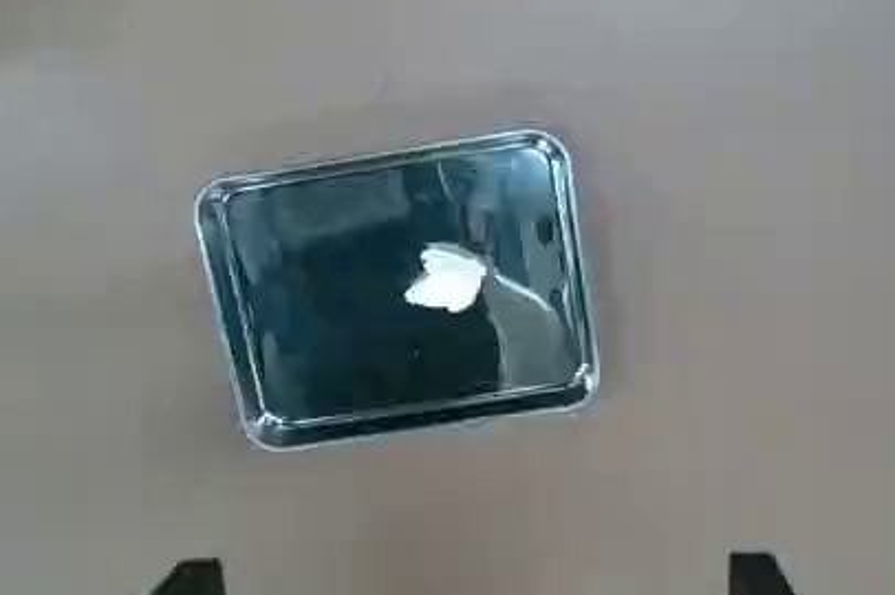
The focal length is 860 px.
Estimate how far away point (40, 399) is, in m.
0.643
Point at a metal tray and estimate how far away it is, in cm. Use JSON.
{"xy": [400, 289], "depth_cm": 62.0}
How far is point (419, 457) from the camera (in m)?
0.650
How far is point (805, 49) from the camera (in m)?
0.587
